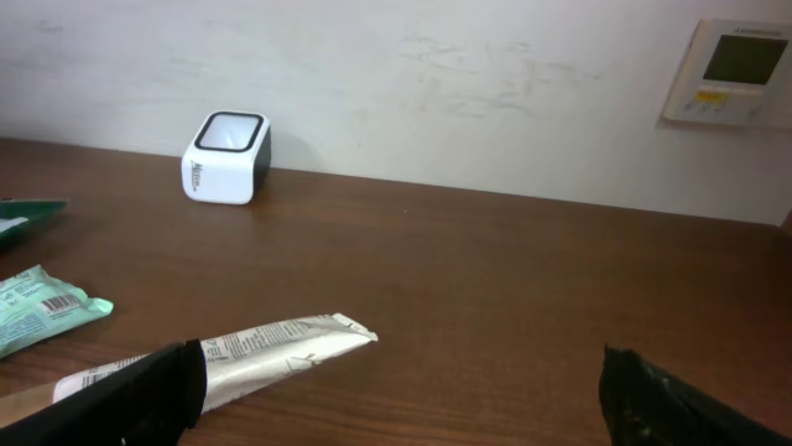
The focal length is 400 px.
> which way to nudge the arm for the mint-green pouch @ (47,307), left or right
Left.
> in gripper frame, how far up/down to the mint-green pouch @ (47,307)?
4.4 inches down.
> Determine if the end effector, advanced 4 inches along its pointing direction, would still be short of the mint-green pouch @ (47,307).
Yes.
